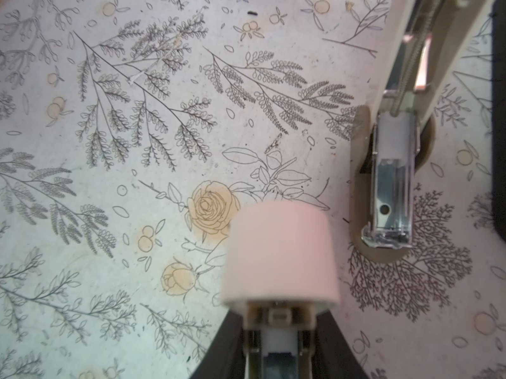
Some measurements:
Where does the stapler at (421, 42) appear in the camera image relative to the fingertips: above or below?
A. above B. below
A.

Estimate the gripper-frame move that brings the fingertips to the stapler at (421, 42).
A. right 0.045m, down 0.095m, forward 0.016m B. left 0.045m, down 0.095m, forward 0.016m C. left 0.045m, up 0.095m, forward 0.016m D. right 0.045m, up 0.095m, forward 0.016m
D.

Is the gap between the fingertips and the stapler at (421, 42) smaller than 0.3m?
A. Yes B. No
A.

